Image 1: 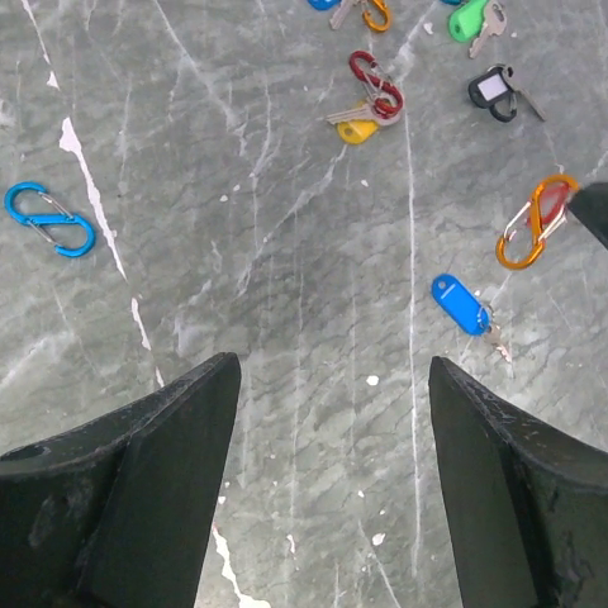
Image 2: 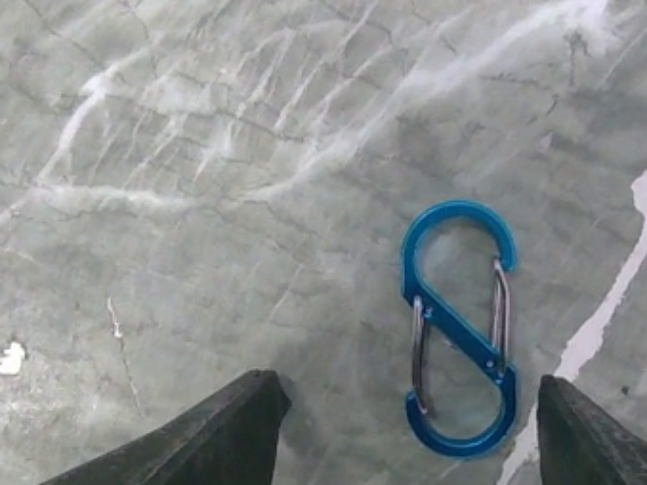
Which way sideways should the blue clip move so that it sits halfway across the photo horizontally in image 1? right
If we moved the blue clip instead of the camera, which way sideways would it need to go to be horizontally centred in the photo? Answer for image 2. left
